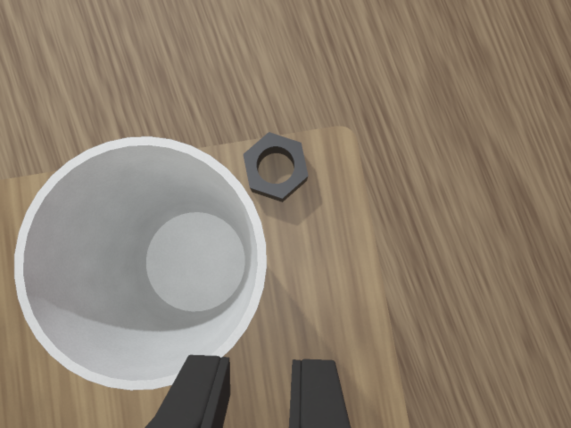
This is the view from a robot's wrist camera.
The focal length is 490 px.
> how far away is the point at (426, 48) from the cup at (139, 261)
Tell me briefly.
The point at (426, 48) lies at a distance from the cup at (139, 261) of about 203 millimetres.
> the depth at the nut at (270, 148)? Tell me briefly.
Along the camera's viewing axis, the nut at (270, 148) is 267 millimetres out.
> The cup at (139, 261) closer than 200 millimetres to the lens?
no
> Roughly how far is the nut at (270, 148) from the point at (86, 142) in the actual scene? Tell me briefly.
The nut at (270, 148) and the point at (86, 142) sit about 108 millimetres from each other.
> how far is the point at (235, 19) from the point at (88, 371) in real life
Tell me briefly.
The distance of the point at (88, 371) from the point at (235, 19) is about 212 millimetres.
